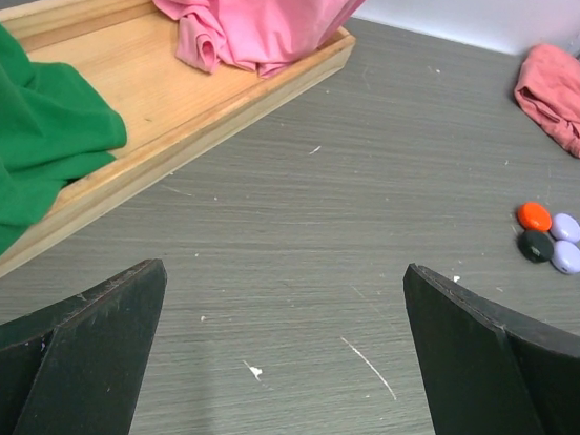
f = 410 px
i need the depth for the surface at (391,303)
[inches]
18.0 inches

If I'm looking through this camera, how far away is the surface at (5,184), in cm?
26.2 centimetres

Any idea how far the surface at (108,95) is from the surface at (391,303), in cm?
40.1 centimetres

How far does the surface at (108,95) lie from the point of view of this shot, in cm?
47.5 centimetres

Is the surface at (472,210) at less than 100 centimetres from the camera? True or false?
true

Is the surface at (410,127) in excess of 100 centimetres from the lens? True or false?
false

